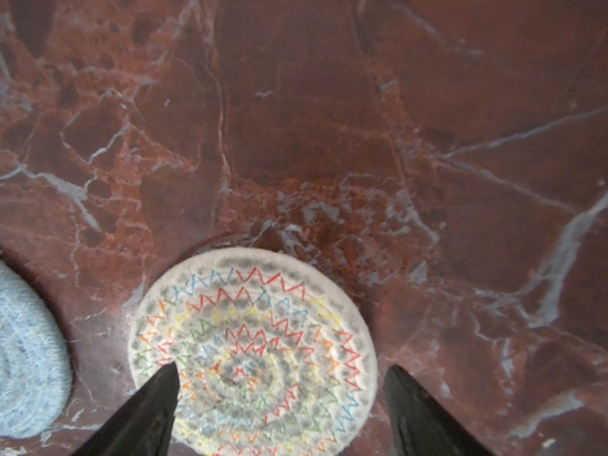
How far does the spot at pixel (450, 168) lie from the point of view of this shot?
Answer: 0.094 m
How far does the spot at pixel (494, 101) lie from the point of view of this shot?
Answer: 0.089 m
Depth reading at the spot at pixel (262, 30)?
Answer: 0.084 m
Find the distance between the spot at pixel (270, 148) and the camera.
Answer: 0.092 m
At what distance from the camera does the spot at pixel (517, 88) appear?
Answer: 0.089 m
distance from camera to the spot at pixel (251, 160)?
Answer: 0.093 m
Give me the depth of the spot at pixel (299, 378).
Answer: 0.108 m
